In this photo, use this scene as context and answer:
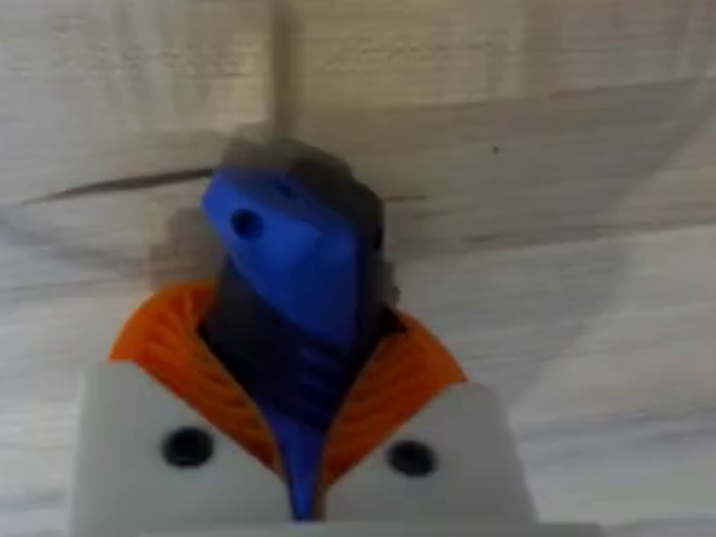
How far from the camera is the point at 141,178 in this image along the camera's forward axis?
171mm

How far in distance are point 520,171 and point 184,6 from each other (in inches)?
3.89

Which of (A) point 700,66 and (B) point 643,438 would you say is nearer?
(A) point 700,66

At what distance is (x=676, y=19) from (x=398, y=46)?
7.0 centimetres

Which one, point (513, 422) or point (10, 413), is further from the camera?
point (513, 422)

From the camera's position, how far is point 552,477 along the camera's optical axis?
0.26 m

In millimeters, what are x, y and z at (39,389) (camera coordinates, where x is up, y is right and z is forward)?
(-38, -100, 202)

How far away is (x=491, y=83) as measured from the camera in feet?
0.57

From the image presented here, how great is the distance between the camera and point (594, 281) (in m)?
0.21

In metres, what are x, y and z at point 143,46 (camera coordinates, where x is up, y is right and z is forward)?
(0.052, -0.050, 0.154)

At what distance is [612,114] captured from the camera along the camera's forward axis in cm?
18.6

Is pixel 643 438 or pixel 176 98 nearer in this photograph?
pixel 176 98

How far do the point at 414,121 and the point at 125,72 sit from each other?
7.4 centimetres

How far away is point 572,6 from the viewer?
168mm

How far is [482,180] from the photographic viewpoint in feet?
0.62

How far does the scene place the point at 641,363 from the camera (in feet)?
0.78

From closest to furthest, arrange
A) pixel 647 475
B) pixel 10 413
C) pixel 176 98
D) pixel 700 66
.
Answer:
pixel 176 98 < pixel 700 66 < pixel 10 413 < pixel 647 475

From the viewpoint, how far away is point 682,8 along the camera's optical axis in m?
0.17

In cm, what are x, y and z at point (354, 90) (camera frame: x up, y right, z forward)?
(4.5, -0.1, 16.9)

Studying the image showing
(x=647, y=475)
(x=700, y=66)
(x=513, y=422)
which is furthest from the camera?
(x=647, y=475)

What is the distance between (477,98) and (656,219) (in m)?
0.07

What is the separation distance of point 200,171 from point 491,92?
78 millimetres

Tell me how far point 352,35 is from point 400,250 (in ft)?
0.21
